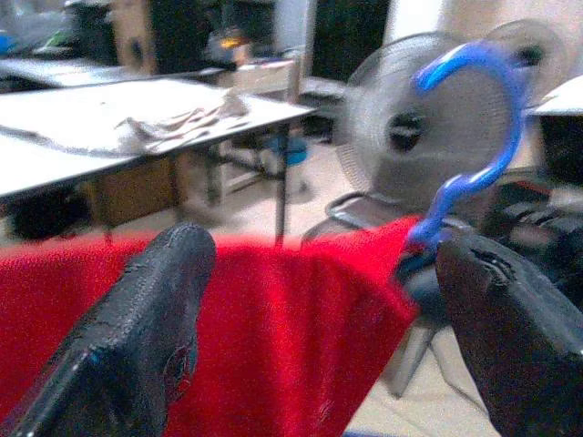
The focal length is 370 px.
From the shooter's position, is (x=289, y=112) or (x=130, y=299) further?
(x=289, y=112)

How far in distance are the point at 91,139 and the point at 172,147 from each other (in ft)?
0.502

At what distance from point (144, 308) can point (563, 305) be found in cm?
7.4

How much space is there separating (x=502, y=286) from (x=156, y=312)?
6.4 cm

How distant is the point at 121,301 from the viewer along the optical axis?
0.207ft

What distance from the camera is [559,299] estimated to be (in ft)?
0.220

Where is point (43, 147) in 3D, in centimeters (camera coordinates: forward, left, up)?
(72.6, 49.8, 14.7)

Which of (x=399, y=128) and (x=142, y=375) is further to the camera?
(x=399, y=128)

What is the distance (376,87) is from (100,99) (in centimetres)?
72.4

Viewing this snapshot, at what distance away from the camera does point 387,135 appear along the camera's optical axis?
3.368 ft

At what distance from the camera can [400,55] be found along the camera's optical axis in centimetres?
97.6

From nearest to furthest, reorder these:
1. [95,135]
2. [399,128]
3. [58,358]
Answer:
[58,358], [95,135], [399,128]

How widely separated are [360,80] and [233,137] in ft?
1.381

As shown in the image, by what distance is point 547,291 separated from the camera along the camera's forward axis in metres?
0.068

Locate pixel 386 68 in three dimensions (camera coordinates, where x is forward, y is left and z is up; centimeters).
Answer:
(100.5, -25.3, 41.8)

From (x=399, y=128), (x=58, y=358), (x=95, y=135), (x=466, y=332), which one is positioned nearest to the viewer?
(x=58, y=358)

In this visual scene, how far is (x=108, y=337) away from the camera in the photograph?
57mm

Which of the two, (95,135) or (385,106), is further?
(385,106)

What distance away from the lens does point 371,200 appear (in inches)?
48.61

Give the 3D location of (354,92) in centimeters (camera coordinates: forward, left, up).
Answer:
(108.1, -17.8, 37.8)

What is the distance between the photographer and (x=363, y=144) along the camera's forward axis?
3.622 feet

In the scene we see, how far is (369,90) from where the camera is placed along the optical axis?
105.1 cm

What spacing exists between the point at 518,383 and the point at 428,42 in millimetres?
1031
